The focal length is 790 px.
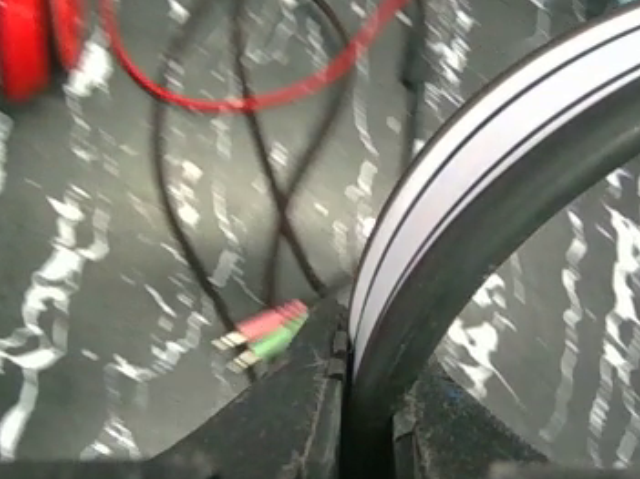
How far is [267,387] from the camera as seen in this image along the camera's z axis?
10.3 centimetres

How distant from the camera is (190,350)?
398 mm

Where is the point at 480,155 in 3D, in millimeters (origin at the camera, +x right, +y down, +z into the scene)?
(20, -11, 99)

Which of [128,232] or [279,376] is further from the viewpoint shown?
[128,232]

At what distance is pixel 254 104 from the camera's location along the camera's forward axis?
412 mm

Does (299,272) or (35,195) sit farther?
(299,272)

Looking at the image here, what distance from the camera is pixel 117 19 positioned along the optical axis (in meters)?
0.397

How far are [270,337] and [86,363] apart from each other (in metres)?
0.089

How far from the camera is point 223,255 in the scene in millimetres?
405

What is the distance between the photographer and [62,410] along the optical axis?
38.1 centimetres

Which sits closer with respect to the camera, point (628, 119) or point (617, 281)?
point (628, 119)

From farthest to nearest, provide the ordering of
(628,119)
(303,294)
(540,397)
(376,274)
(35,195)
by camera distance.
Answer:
(540,397), (303,294), (35,195), (376,274), (628,119)

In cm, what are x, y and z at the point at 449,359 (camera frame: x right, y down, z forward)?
(7.3, 6.7, 43.4)

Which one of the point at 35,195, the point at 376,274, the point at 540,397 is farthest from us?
the point at 540,397

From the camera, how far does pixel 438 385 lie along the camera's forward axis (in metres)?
0.101

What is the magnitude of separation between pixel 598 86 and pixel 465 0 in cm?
38.1

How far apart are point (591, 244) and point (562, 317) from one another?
0.157 feet

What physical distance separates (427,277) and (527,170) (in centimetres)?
1.8

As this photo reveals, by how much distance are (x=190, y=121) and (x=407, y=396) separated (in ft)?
1.069

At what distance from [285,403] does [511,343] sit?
368 mm

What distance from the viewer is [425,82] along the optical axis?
439mm

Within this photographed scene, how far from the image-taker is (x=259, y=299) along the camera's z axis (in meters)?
0.408

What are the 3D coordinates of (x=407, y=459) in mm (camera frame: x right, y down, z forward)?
(9, 23, 81)
